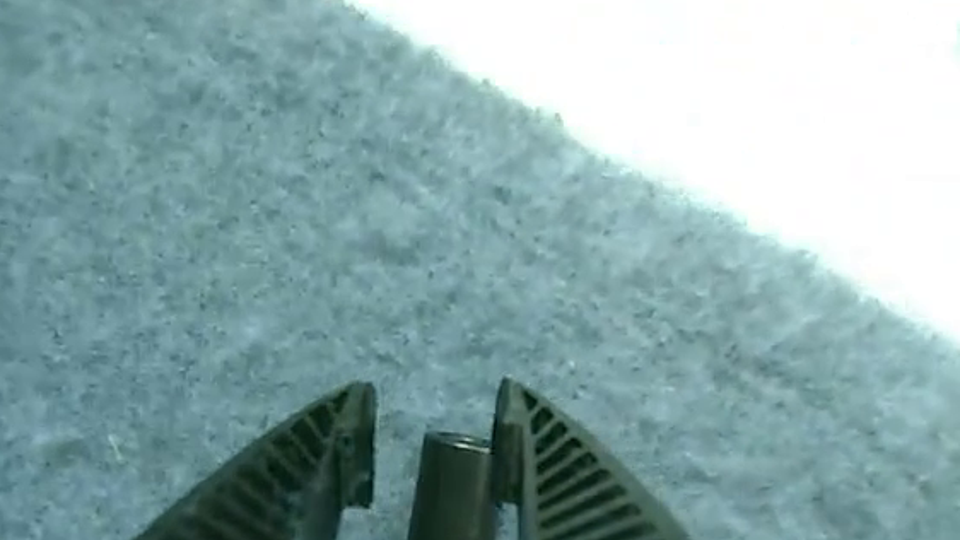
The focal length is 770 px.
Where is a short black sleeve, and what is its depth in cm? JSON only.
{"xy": [446, 518], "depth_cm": 15.2}
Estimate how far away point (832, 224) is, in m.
0.157
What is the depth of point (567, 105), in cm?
17.0
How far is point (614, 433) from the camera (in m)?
0.161
